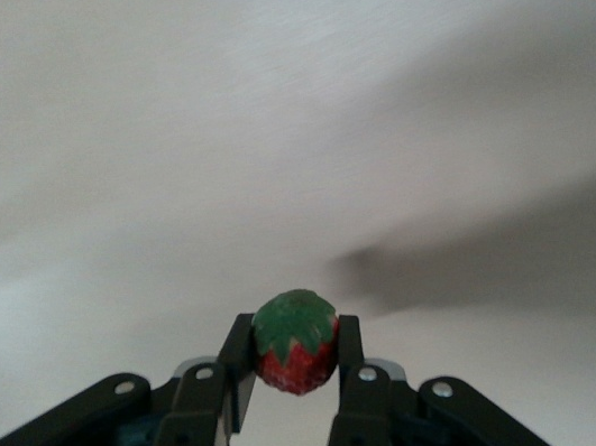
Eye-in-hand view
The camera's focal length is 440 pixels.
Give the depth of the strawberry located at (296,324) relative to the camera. 13.7 centimetres
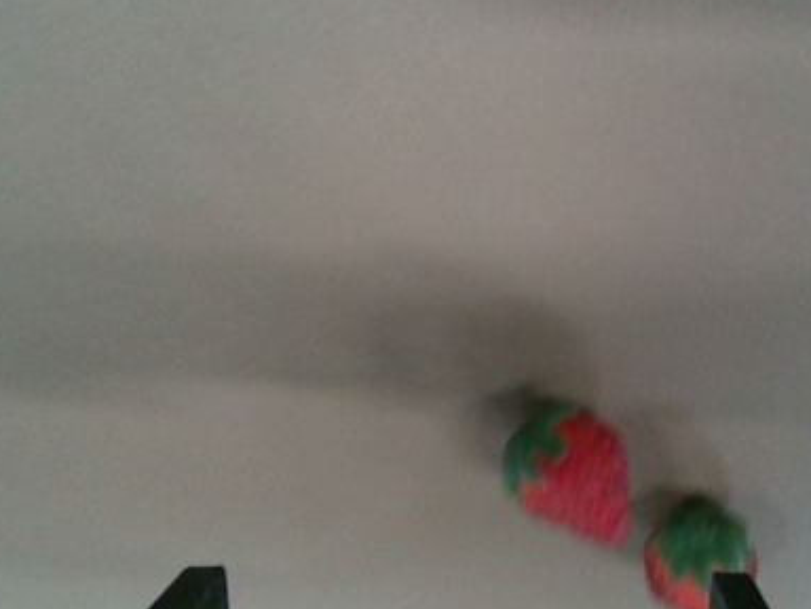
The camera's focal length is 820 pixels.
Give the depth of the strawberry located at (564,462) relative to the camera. 20.4 centimetres
